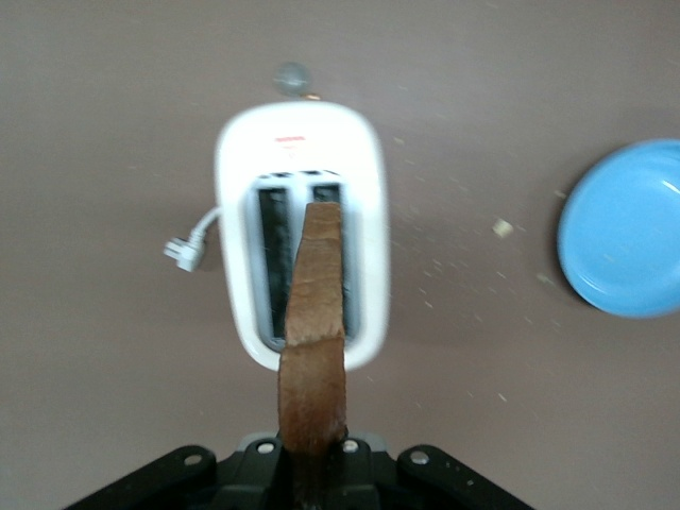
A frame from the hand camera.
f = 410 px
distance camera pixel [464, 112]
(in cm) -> Depth: 44.3 cm.
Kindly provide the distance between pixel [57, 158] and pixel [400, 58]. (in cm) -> About 39.5 cm, straight-line.
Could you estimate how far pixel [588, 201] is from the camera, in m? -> Somewhere near 0.452 m.
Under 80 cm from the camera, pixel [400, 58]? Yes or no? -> Yes
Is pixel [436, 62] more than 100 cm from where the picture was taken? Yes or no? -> No
